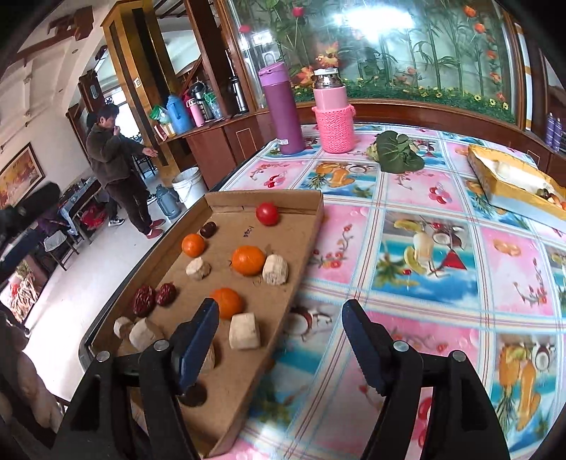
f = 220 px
**Question:** Point to a shallow cardboard tray, then give the depth in inches. If it isn't there, say 'absent'.
**Answer:** (304, 212), 12 in

**Question:** Give the pixel coordinates of a purple flask. If it isn't there, say 'absent'.
**Answer:** (281, 108)

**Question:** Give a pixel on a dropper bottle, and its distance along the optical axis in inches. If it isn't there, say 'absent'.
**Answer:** absent

**Question:** Where in the image do you see a pink knit-covered bottle, and how far from the camera (in inches)? If it isn't there, say 'absent'.
**Answer:** (332, 114), 14 in

**Question:** Say the depth of the red tomato at (267, 214). I need it in inches. Number only. If it isn't there, say 'absent'.
**Answer:** 11

